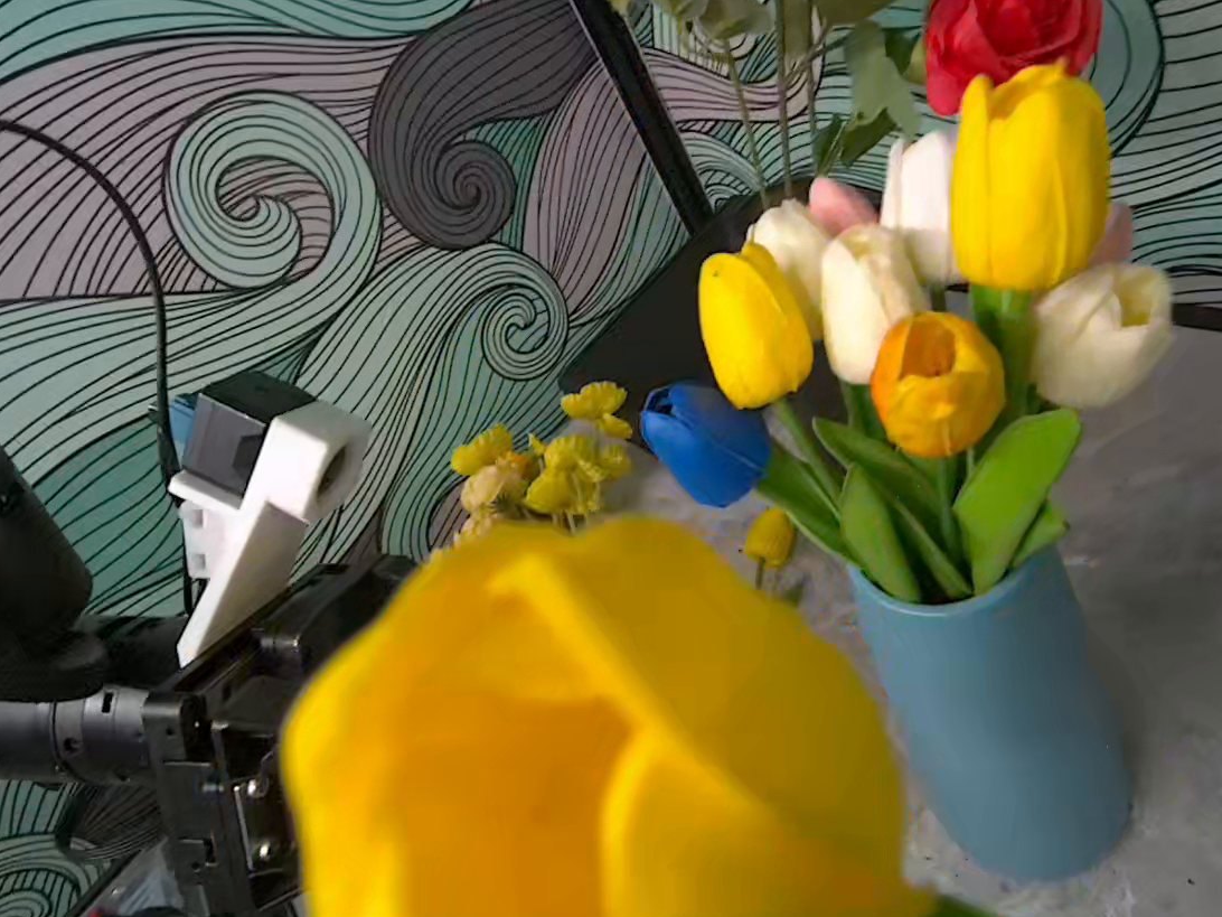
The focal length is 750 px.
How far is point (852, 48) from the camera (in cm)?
35.5
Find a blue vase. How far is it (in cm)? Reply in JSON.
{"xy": [997, 696], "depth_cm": 28.7}
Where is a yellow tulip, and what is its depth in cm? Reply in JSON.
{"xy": [1027, 188], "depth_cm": 16.1}
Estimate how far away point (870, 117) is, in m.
0.38
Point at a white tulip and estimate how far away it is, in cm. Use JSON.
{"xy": [1101, 318], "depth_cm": 18.5}
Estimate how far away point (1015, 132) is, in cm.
16.0
